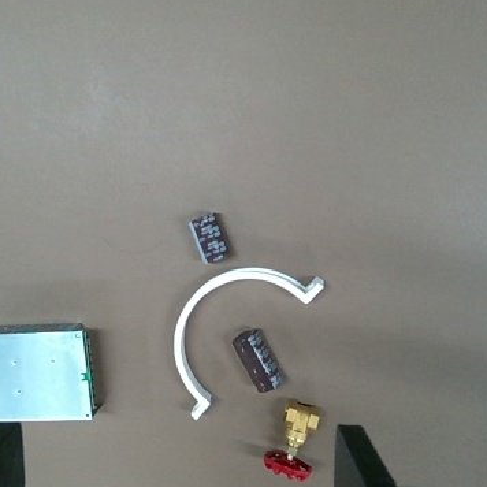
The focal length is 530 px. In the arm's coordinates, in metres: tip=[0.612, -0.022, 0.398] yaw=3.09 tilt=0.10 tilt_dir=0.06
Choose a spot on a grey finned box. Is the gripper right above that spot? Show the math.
Grey finned box: pixel (30, 370)
Spot straight below the gripper: (238, 277)
Offset right in the picture ≈ -0.221 m
Offset up in the picture ≈ -0.098 m
Picture right, in the arm's axes = (cos(yaw), sin(yaw)) = (cos(3.09), sin(3.09)) = (-0.999, 0.052)
Picture up, in the arm's axes = (-sin(yaw), cos(yaw)) = (-0.052, -0.999)
Move = offset right × picture right + offset up × picture up = -0.221 × (-0.999, 0.052) + (-0.098) × (-0.052, -0.999) = (0.226, 0.086) m
Target = tip + move = (0.612, -0.022) + (0.226, 0.086) = (0.838, 0.064) m
Length of the move = √(0.226² + 0.086²) = 0.242 m
Lined up (within 0.02 m)? 0.242 ≥ 0.02, so no
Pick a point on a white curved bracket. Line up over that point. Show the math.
White curved bracket: pixel (307, 292)
Spot straight below the gripper: (238, 277)
Offset right in the picture ≈ 0.070 m
Offset up in the picture ≈ -0.015 m
Picture right, in the arm's axes = (cos(yaw), sin(yaw)) = (cos(3.09), sin(3.09)) = (-0.999, 0.052)
Picture up, in the arm's axes = (-sin(yaw), cos(yaw)) = (-0.052, -0.999)
Move = offset right × picture right + offset up × picture up = 0.070 × (-0.999, 0.052) + (-0.015) × (-0.052, -0.999) = (-0.069, 0.019) m
Target = tip + move = (0.612, -0.022) + (-0.069, 0.019) = (0.543, -0.003) m
Length of the move = √((-0.069)² + 0.019²) = 0.072 m
Lined up already (within 0.02 m)? 0.072 ≥ 0.02, so no
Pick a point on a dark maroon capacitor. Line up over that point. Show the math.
Dark maroon capacitor: pixel (255, 353)
Spot straight below the gripper: (238, 277)
Offset right in the picture ≈ 0.017 m
Offset up in the picture ≈ -0.078 m
Picture right, in the arm's axes = (cos(yaw), sin(yaw)) = (cos(3.09), sin(3.09)) = (-0.999, 0.052)
Picture up, in the arm's axes = (-sin(yaw), cos(yaw)) = (-0.052, -0.999)
Move = offset right × picture right + offset up × picture up = 0.017 × (-0.999, 0.052) + (-0.078) × (-0.052, -0.999) = (-0.013, 0.079) m
Target = tip + move = (0.612, -0.022) + (-0.013, 0.079) = (0.599, 0.057) m
Length of the move = √((-0.013)² + 0.079²) = 0.080 m
Lined up already (within 0.02 m)? 0.080 ≥ 0.02, so no
